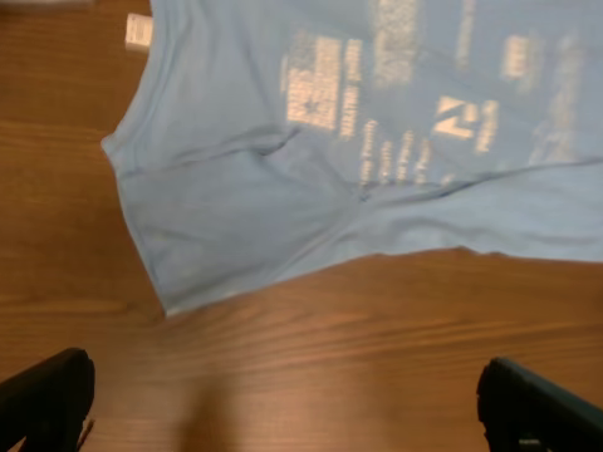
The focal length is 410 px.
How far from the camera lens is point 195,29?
37.9cm

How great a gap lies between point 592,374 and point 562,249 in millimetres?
164

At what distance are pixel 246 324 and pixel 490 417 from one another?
0.342 metres

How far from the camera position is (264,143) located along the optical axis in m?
0.397

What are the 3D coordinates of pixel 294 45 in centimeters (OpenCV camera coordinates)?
(-0.7, -17.5, 39.6)

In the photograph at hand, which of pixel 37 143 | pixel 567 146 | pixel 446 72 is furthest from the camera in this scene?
pixel 567 146

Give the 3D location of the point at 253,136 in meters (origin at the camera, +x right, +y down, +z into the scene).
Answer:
(-0.047, -0.087, 0.395)

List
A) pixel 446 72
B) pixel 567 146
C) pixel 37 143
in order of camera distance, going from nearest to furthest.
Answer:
pixel 37 143, pixel 446 72, pixel 567 146

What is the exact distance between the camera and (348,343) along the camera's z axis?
0.436 metres

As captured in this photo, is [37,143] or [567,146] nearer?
[37,143]

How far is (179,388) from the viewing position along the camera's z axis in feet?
1.338

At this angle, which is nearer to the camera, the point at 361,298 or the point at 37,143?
the point at 37,143

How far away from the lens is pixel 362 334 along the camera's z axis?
1.434ft

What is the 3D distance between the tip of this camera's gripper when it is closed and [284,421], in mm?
379

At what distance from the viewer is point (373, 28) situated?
0.407m

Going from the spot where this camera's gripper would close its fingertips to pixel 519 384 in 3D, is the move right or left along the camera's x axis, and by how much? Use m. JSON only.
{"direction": "right", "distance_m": 0.047}

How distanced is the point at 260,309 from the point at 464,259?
0.227 meters

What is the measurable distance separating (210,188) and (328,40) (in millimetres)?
186

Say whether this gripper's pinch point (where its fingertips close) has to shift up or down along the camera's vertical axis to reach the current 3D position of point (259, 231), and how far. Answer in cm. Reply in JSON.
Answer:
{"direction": "up", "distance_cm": 2.8}

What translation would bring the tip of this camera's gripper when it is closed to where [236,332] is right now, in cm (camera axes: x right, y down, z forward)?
(-6.2, 7.4, 31.8)

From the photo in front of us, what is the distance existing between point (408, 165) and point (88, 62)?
32.2 centimetres

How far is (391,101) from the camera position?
1.364 ft

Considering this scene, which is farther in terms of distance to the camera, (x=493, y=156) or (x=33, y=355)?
(x=493, y=156)

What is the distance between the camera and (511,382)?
84mm

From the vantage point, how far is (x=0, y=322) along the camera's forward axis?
1.215 feet

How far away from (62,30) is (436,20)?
35.9 centimetres

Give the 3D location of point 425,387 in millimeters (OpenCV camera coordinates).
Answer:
(138, 180, 457)
